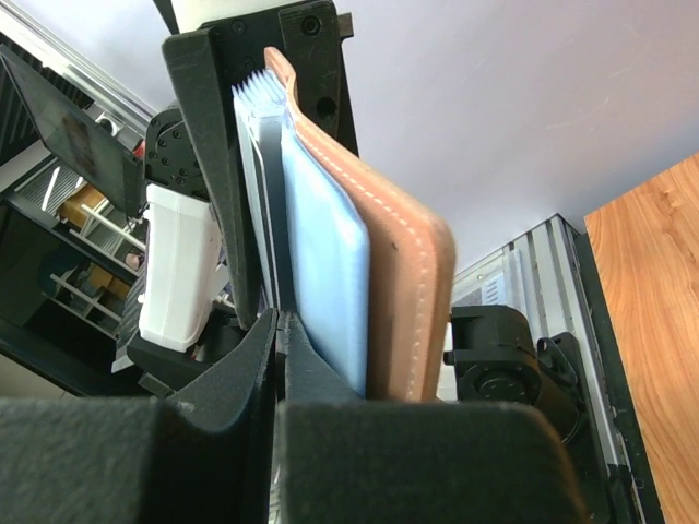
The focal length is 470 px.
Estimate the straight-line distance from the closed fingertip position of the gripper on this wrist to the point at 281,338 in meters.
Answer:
0.033

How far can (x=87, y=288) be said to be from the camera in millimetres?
4204

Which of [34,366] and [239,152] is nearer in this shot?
[239,152]

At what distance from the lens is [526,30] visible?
53.3 cm

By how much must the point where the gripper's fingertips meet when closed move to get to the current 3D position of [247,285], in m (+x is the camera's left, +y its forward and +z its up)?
(0.016, 0.022, 0.010)

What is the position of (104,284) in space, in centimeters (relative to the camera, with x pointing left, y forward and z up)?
(234.1, 425.7, -21.4)

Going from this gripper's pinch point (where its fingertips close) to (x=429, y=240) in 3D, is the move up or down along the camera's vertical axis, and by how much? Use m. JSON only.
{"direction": "up", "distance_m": 0.022}

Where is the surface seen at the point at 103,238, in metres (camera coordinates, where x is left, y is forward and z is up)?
(2.235, 4.043, 0.213)

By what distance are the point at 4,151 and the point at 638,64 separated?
4705 mm

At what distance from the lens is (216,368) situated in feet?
0.311

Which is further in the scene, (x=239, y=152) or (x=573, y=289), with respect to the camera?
(x=573, y=289)

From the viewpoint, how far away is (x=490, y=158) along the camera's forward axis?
64.0cm

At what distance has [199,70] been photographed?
0.598 ft

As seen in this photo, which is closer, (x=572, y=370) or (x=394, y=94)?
(x=572, y=370)

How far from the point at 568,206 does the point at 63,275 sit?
178.08 inches

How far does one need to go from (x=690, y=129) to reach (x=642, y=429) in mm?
358

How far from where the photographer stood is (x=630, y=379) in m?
0.448

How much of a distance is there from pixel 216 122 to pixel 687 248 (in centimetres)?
48.8

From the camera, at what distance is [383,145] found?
2.147 ft

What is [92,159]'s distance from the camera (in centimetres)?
64.8

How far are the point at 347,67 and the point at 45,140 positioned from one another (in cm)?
51.1

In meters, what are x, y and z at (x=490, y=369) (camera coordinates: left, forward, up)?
(-0.113, 0.393, -0.087)

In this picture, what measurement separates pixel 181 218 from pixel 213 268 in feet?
0.201

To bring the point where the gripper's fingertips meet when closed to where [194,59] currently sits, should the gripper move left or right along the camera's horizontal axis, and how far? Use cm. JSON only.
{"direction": "left", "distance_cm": 4.0}

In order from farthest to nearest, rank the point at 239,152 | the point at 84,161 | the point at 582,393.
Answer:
the point at 84,161 > the point at 582,393 > the point at 239,152

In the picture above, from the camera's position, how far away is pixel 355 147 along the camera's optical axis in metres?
0.220

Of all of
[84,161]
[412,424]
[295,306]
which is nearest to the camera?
[412,424]
